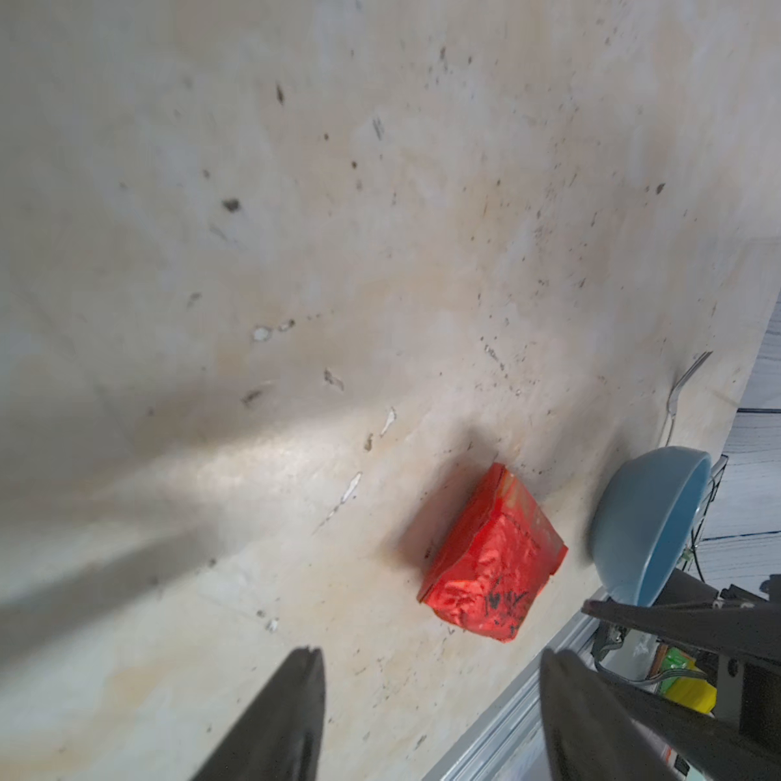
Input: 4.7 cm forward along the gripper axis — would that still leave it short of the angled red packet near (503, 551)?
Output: Yes.
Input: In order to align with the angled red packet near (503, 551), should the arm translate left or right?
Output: right
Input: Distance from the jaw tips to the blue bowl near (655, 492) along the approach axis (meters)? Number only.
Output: 0.163
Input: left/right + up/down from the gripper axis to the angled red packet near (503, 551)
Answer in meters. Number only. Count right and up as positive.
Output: (+0.031, -0.028)
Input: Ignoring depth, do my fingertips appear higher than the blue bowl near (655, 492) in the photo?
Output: No.
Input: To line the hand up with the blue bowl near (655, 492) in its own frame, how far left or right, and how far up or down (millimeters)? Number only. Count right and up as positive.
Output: (+148, -77)
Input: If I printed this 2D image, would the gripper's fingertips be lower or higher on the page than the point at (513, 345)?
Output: Lower.
